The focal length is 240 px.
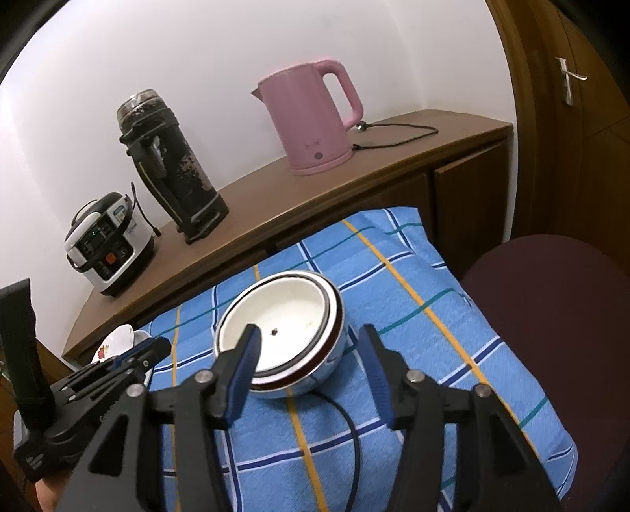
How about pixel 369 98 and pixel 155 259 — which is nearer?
pixel 155 259

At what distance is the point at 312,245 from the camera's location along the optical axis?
0.365m

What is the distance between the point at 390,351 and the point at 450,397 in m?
0.032

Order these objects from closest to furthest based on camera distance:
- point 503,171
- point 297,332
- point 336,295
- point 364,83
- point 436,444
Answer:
point 436,444
point 336,295
point 297,332
point 503,171
point 364,83

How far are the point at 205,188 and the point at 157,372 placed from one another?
347 millimetres

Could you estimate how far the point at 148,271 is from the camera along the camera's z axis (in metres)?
0.455

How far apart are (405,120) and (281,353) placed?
73.0cm

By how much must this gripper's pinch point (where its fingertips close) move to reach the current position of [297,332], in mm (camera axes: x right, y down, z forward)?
(-12, 28, 108)

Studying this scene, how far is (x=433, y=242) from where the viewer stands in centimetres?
51.8

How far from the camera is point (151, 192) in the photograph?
35.3 centimetres

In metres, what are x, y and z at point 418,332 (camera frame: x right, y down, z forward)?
(0.104, 0.060, 0.204)

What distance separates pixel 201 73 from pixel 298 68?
367 millimetres

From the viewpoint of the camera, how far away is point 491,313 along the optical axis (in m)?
0.302

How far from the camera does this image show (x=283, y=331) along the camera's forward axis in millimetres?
244

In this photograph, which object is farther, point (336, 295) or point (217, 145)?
point (217, 145)

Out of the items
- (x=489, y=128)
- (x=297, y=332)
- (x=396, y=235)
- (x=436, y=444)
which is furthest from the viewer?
(x=489, y=128)

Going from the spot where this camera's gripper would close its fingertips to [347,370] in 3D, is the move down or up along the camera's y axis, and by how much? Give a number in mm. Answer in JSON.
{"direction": "down", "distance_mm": 56}

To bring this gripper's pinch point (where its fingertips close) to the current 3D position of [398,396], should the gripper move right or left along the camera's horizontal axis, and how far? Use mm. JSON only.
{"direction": "right", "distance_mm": 29}

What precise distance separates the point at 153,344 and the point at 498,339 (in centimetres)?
30.7

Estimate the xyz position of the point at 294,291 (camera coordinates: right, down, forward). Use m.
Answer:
(-0.013, 0.022, 0.235)

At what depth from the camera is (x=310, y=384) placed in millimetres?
166

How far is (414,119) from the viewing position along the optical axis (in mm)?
583

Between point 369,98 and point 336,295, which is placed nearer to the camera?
point 336,295

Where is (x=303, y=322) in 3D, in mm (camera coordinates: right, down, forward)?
(-4, 54, 238)

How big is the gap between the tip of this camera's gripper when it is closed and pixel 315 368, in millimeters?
43

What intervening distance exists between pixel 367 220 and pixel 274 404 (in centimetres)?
29.1

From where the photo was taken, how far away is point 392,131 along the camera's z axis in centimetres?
52.6
